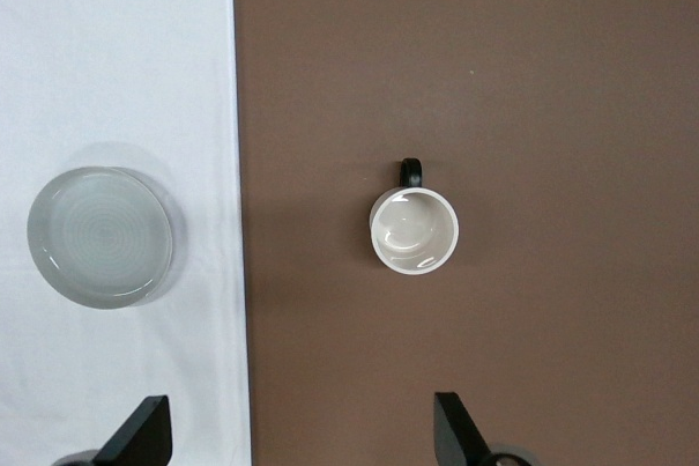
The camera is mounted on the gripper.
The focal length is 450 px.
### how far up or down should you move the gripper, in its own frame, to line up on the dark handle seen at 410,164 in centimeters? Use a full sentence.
In the gripper's frame, the dark handle seen at 410,164 sits relative to its pointing line, up or down, at 10.3 cm up.

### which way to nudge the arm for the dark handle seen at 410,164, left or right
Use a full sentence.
Relative to my fingers, the dark handle seen at 410,164 is on my right.

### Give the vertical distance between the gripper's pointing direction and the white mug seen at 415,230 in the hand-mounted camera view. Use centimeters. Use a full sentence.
The TCP, moving up or down in the tool frame to center on the white mug seen at 415,230, needs to go 2.4 cm up.

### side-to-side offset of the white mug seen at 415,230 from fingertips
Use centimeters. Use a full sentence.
The TCP must translate sideways to align with the white mug seen at 415,230, by 11.8 cm to the right.

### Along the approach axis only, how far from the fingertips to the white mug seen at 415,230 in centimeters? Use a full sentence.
Measured along the approach axis, the fingertips are short of the white mug seen at 415,230 by 40.1 cm.

